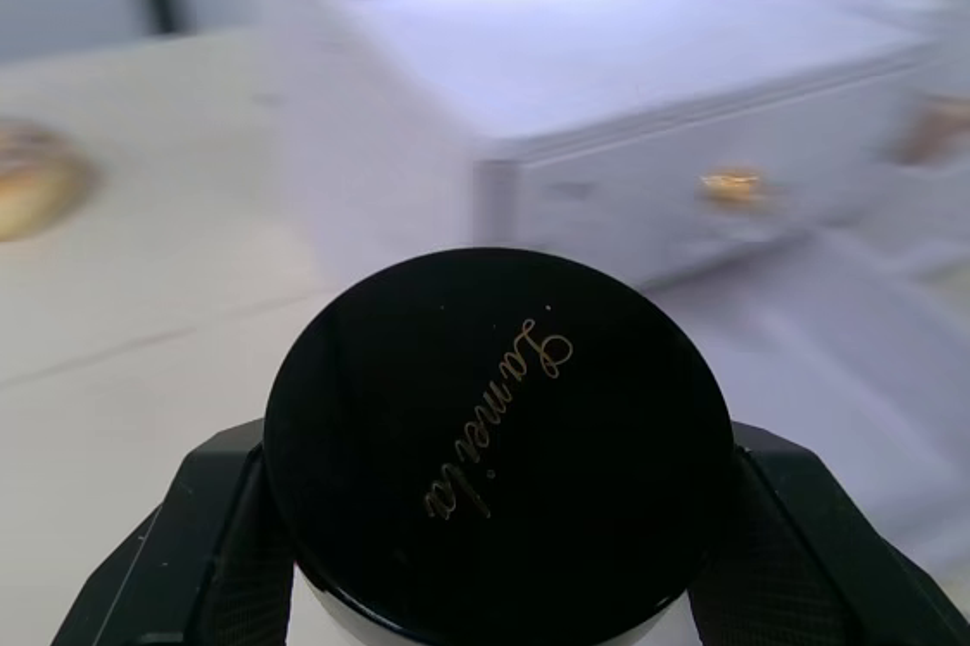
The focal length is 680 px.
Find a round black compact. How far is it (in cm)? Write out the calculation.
Position in the image: (499, 432)
Edge pixels: (334, 300), (653, 619)
Apparent size = √((653 - 334)² + (619 - 300)²) = 451 px
Actual size ≈ 5.0 cm
Distance = focal length × actual size / apparent size = 680 × 5.0 / 451 = 7.5 cm
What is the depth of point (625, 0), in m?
0.263
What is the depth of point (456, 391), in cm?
7.7
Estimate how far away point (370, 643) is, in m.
0.072
